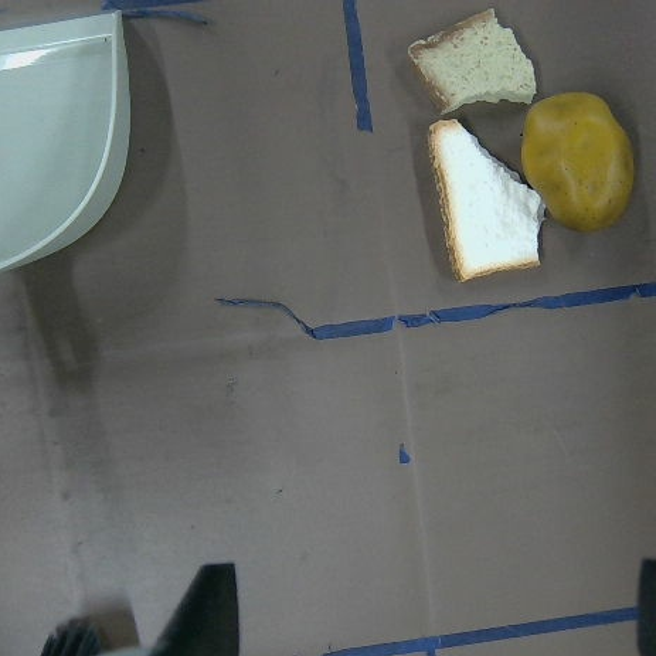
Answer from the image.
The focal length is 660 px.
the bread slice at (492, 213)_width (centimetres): 6.1
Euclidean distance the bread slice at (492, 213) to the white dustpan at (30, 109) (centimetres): 32.0
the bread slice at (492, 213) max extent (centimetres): 8.7
